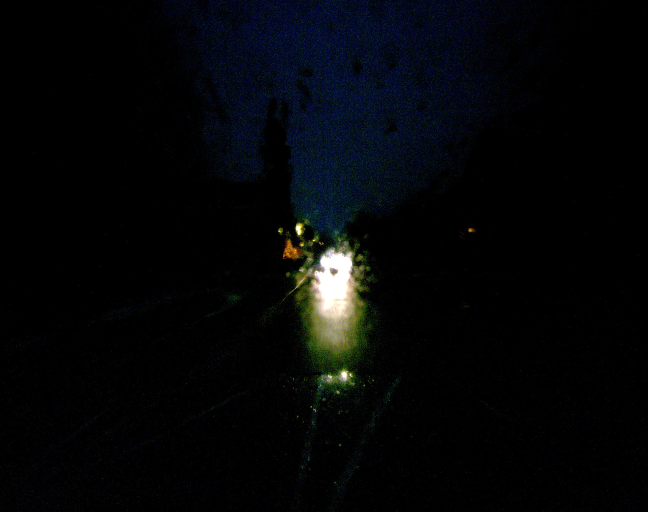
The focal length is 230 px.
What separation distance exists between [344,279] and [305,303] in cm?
738

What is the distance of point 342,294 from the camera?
968 centimetres

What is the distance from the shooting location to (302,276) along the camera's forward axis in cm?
1734

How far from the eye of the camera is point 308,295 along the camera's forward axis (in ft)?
31.5

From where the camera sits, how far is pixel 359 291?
10354 mm

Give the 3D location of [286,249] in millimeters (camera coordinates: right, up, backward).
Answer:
(-6429, 1521, -37546)

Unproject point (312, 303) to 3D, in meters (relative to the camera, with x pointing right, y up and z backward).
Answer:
(-0.46, -1.60, -8.10)

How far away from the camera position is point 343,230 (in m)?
66.7

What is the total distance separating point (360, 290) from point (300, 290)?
291 cm

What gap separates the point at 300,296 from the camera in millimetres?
9532

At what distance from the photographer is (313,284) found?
13076mm

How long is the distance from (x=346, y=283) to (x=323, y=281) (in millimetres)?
1852

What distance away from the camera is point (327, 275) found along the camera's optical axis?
58.9ft

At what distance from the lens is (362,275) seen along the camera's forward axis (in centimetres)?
1771

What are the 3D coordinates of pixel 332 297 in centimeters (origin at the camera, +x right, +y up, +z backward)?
(28, -155, -912)

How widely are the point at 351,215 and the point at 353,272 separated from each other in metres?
47.8
